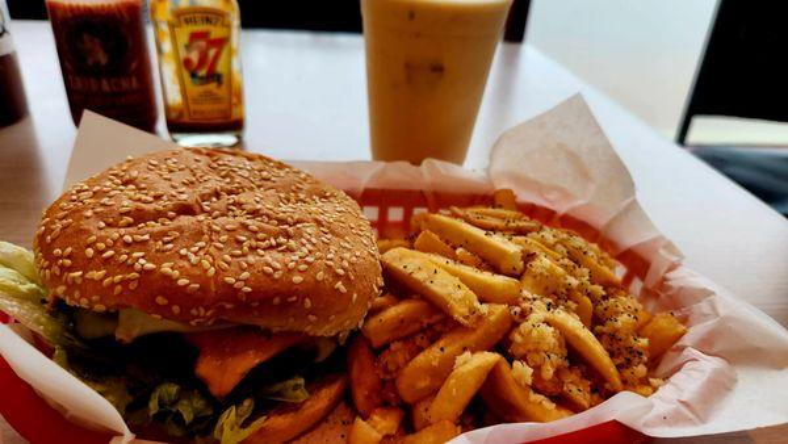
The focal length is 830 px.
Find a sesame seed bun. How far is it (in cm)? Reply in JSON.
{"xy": [213, 243], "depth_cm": 29.0}
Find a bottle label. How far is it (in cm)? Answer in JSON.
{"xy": [204, 62], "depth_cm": 41.6}
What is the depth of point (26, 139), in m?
0.463
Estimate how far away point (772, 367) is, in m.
0.319
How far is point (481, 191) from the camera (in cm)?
41.9
